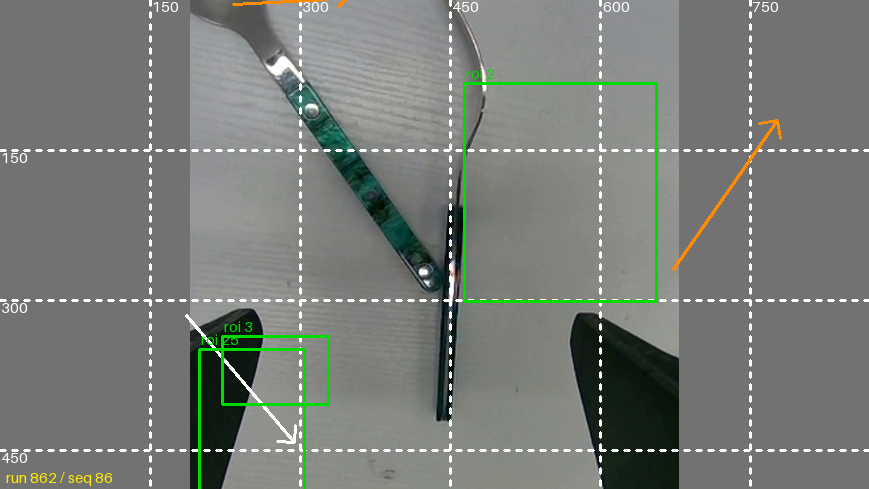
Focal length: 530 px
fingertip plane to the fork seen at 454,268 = 8.2 cm
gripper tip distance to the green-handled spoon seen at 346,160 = 11.8 cm
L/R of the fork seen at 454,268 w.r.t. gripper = right
